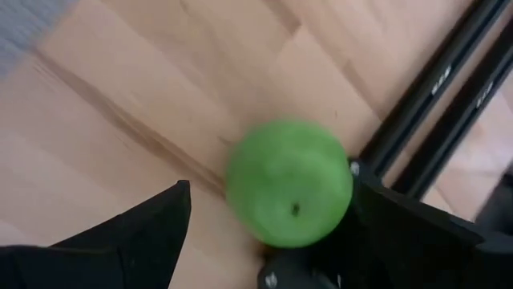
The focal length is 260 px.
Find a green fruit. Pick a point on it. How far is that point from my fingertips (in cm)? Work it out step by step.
Where the fingertips would meet: pixel (280, 190), depth: about 10.9 cm
Green fruit: pixel (289, 179), depth: about 15.3 cm
Forward = object depth - fingertip depth = 15.3 - 10.9 = 4.4 cm
Right of the fingertips: about 1.0 cm
Down from the fingertips: about 0.1 cm
Distance = sqrt(forward^2 + right^2 + down^2) = sqrt(4.4^2 + 1.0^2 + 0.1^2) = 4.5 cm
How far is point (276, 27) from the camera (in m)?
0.200
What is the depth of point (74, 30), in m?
0.156
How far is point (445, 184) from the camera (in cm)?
28.4
